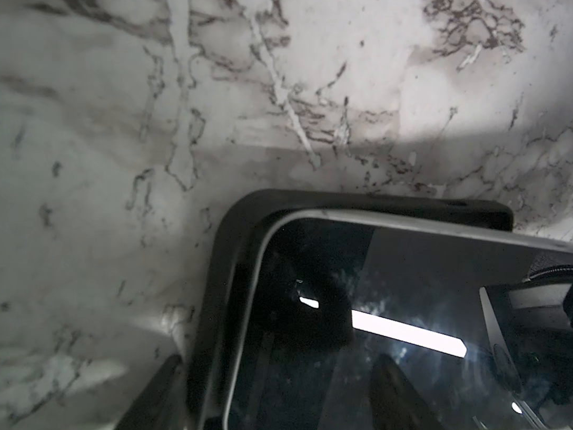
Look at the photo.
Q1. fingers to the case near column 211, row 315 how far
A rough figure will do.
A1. roughly 1 inch

